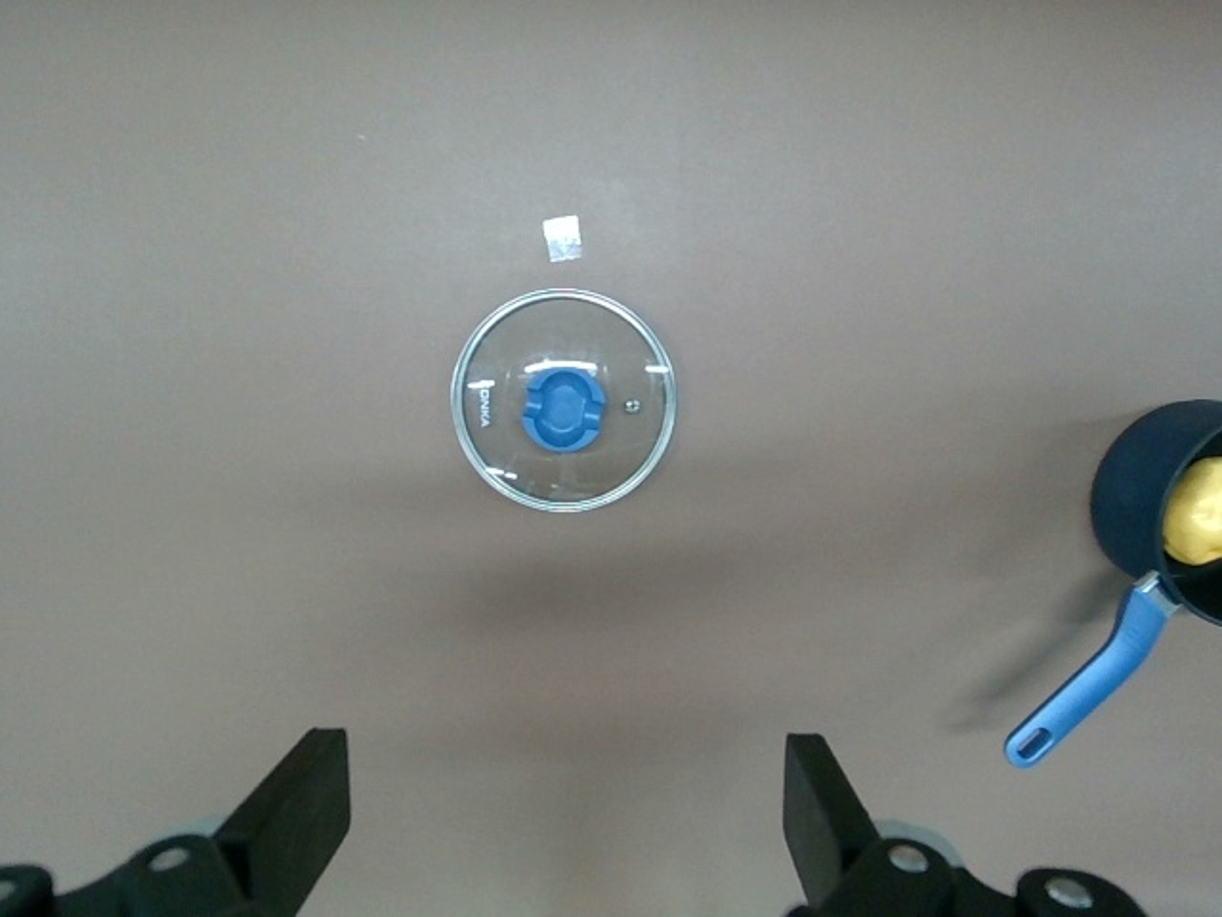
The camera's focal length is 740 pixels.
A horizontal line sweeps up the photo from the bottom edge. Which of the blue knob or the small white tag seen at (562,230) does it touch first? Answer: the blue knob
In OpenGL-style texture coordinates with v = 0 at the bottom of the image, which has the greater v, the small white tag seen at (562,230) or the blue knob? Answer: the small white tag
